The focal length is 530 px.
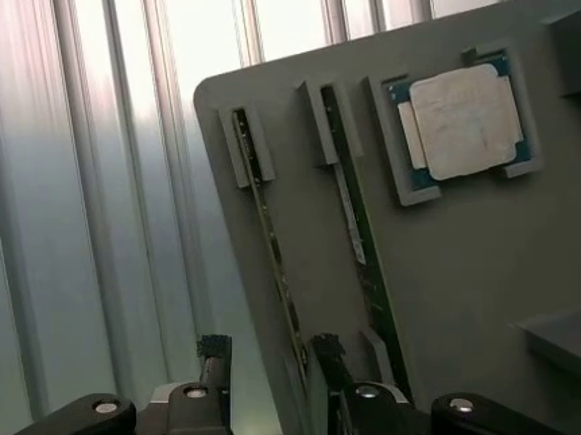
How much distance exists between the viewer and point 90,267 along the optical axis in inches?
9.23

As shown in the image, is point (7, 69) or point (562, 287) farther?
point (562, 287)

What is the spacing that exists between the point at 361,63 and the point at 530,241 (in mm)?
110

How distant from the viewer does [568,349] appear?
0.223 m

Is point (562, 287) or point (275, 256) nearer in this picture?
point (275, 256)

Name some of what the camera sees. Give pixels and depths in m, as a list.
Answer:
- flat grey plastic holder tray (490, 265): 0.246 m
- square silver CPU chip (464, 120): 0.227 m
- ram circuit-board stick (272, 243): 0.230 m

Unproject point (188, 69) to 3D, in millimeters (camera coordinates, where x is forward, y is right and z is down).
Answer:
(234, -46, -67)

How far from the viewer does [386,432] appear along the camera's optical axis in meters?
0.095

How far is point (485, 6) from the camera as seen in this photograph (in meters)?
0.239

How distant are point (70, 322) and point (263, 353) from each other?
3.48 inches

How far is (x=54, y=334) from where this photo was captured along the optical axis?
9.25 inches

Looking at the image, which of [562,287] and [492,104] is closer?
[492,104]

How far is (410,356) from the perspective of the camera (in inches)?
8.66

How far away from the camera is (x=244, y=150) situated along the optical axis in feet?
0.684

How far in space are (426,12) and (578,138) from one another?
0.290 ft

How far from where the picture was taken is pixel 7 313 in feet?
0.761

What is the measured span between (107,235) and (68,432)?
156 mm

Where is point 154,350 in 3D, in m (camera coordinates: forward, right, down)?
(0.241, -0.062, 0.061)
